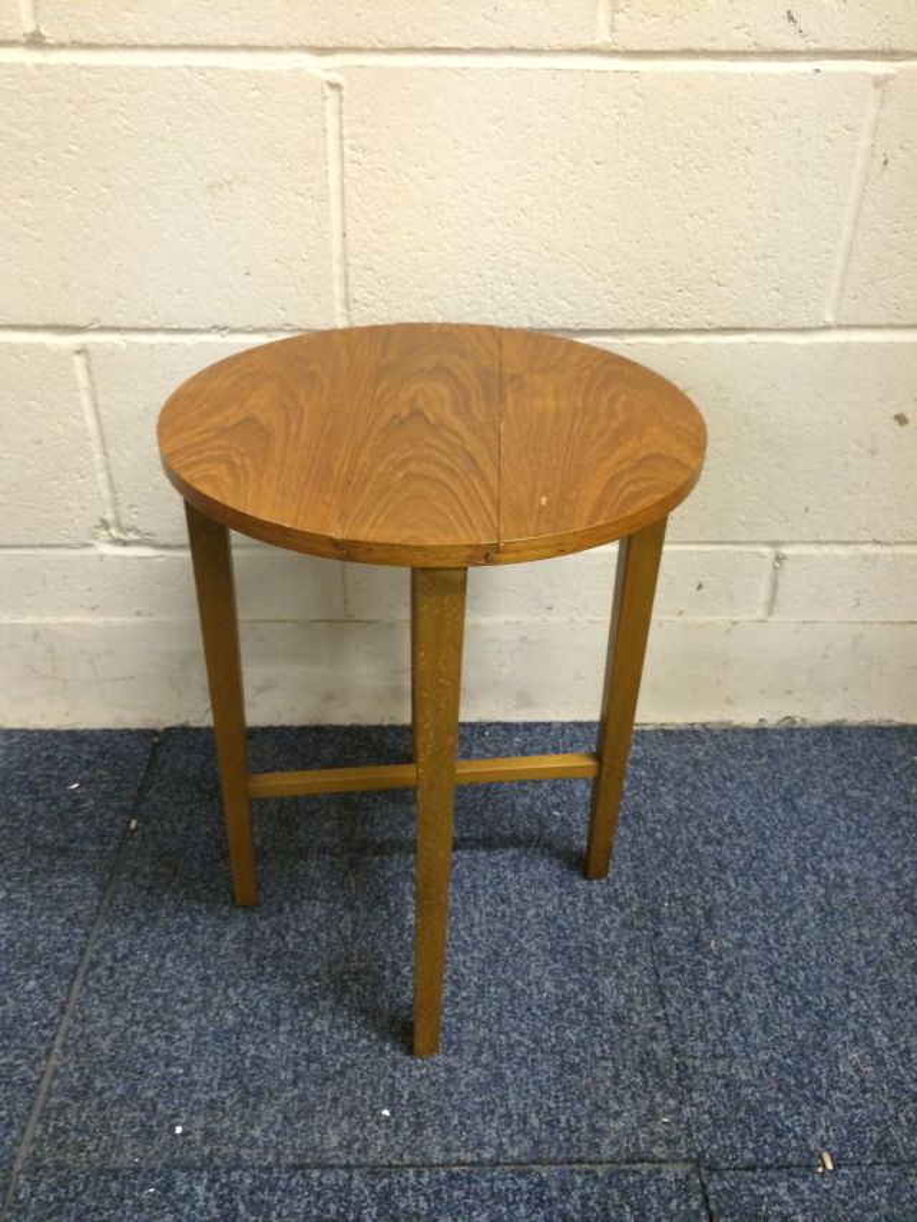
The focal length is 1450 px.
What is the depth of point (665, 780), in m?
1.557
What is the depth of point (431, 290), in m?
1.351
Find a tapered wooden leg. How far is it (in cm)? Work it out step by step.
Position in the image: (433, 780)
Endpoints: (429, 1055), (442, 569)
Size in the image = sqrt((442 - 429)^2 + (1055 - 569)^2) = 486 px
Physical size: about 36.7 cm
Depth = focal length * physical size / size in the image = 1450 * 36.7 / 486 = 109.5 cm
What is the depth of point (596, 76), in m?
1.259
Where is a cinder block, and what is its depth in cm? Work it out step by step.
Position in the image: (598, 196)
Endpoints: (348, 196), (847, 188)
Size in the image = sqrt((847 - 348)^2 + (196 - 188)^2) = 499 px
Physical size: about 45.1 cm
Depth = focal length * physical size / size in the image = 1450 * 45.1 / 499 = 131.1 cm
